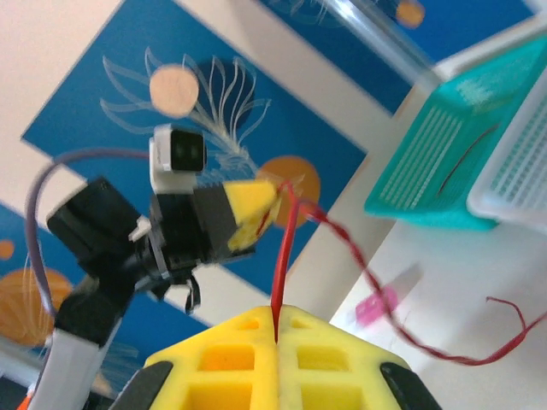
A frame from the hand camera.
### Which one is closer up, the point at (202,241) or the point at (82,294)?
The point at (202,241).

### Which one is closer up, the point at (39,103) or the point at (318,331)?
The point at (318,331).

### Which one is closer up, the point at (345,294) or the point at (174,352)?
The point at (174,352).

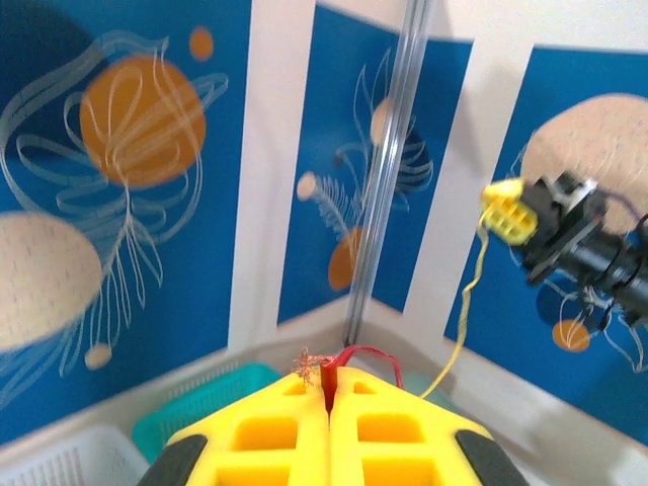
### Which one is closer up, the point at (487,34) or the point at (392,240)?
The point at (487,34).

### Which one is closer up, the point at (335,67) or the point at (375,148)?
The point at (335,67).

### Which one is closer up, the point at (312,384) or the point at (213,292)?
The point at (312,384).

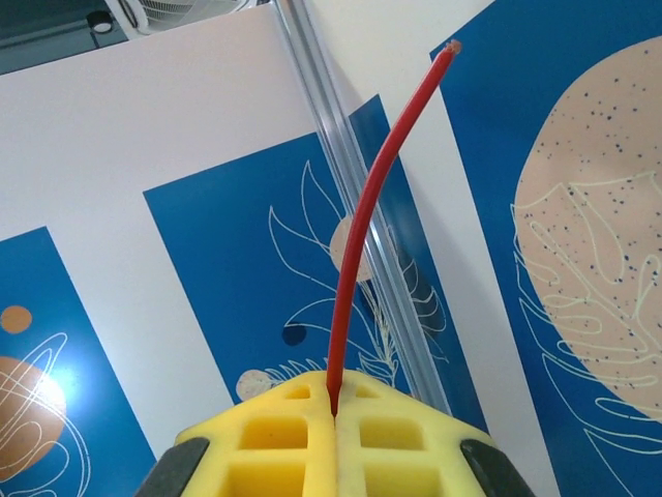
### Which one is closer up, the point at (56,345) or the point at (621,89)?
The point at (621,89).

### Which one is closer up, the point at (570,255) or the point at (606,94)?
The point at (606,94).

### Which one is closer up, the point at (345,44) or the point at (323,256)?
The point at (345,44).

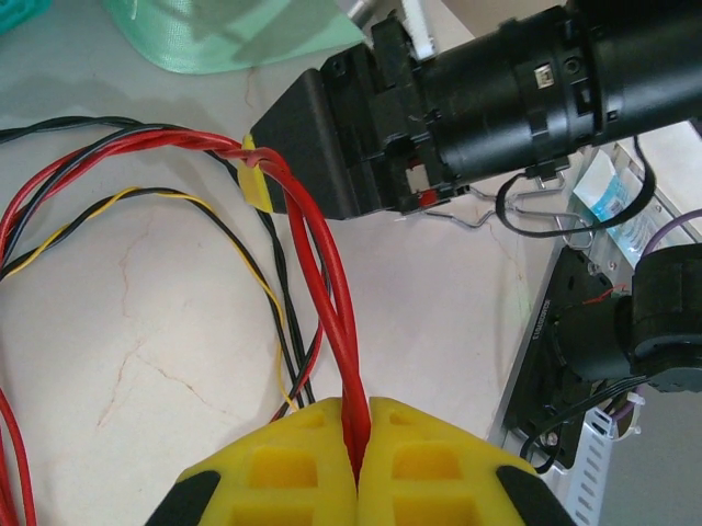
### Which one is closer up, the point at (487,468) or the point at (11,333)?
The point at (487,468).

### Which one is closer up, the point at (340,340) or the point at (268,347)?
The point at (340,340).

